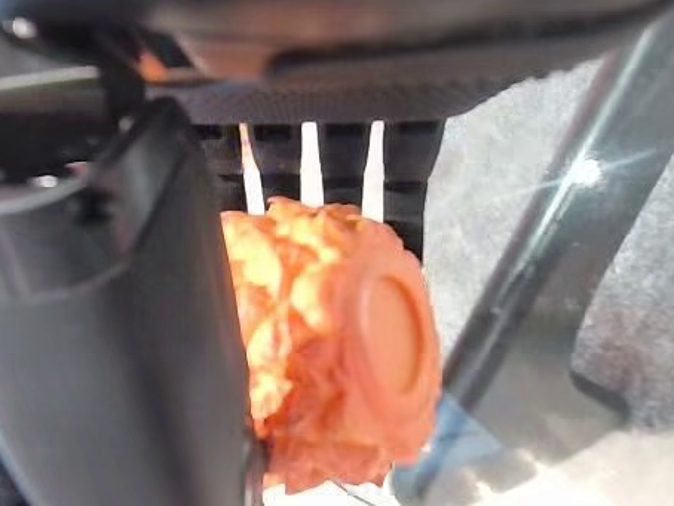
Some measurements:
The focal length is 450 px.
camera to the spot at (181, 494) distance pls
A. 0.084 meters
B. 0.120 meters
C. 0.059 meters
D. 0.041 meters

C.

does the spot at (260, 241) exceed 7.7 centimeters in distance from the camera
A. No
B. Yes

B.

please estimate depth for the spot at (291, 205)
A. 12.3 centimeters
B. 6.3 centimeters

A.

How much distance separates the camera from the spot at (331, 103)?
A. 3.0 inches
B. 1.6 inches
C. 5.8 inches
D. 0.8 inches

A.

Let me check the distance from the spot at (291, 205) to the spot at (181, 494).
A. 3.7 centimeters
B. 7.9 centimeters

B.

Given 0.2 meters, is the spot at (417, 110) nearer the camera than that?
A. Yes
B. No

A.

